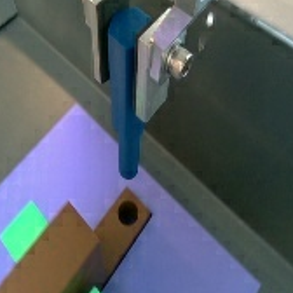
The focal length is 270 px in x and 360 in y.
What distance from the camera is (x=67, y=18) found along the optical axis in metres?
0.37

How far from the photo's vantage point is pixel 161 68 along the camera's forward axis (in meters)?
0.12

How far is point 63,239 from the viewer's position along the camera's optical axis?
16.7 centimetres

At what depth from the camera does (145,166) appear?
1.137 feet

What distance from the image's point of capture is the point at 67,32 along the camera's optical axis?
0.39m

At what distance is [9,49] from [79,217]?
1.117 ft

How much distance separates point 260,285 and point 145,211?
5.58 inches

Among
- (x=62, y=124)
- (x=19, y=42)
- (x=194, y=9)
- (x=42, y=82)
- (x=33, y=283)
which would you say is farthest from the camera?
(x=19, y=42)

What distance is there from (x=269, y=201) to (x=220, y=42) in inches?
5.24

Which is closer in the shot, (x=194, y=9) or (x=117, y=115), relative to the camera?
(x=194, y=9)

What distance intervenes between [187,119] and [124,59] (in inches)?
7.73

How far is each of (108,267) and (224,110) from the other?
164 millimetres

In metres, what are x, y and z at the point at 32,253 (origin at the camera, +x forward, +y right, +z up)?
(0.161, -0.070, -0.050)

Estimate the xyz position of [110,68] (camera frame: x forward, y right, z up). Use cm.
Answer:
(14.8, -2.0, 3.2)

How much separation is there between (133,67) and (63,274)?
10.0 centimetres

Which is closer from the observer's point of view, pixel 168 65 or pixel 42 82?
pixel 168 65

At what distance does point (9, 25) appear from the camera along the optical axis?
1.456ft

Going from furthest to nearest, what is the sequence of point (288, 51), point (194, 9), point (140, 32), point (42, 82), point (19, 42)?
point (19, 42) → point (42, 82) → point (288, 51) → point (140, 32) → point (194, 9)

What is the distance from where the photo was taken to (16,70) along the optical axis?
40.1 centimetres

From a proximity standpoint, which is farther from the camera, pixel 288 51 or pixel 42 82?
pixel 42 82

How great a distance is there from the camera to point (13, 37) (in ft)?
1.41

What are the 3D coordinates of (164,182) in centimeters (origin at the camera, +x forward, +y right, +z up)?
(34.0, 2.2, -3.3)

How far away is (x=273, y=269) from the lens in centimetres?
30.6
